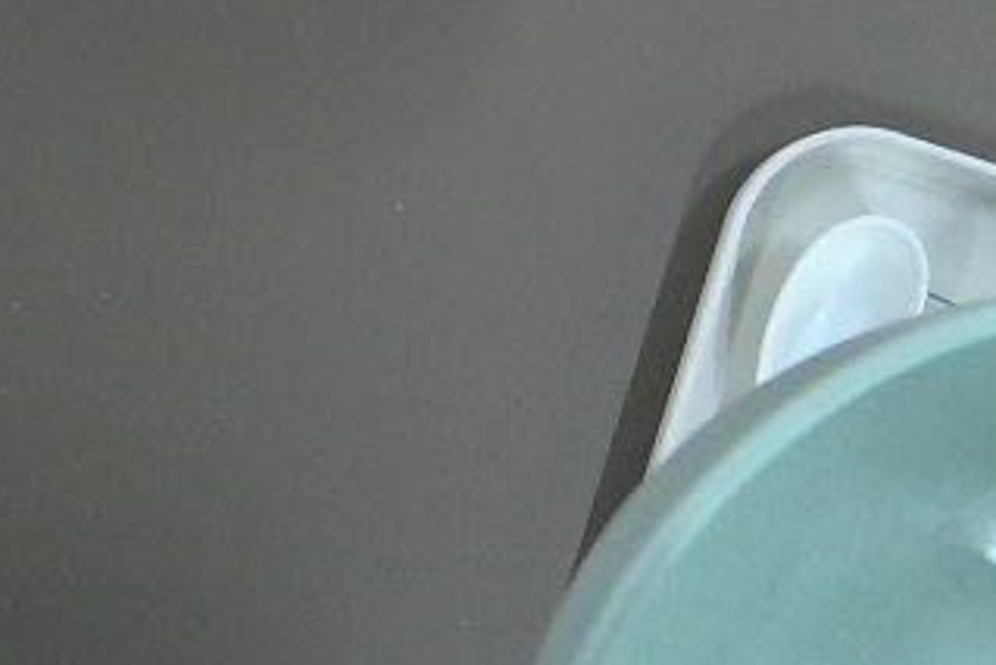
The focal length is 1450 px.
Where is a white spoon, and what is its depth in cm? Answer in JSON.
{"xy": [860, 276], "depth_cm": 35.8}
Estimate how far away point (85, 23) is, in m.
0.349
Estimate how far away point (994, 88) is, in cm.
38.0
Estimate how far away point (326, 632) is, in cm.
36.6
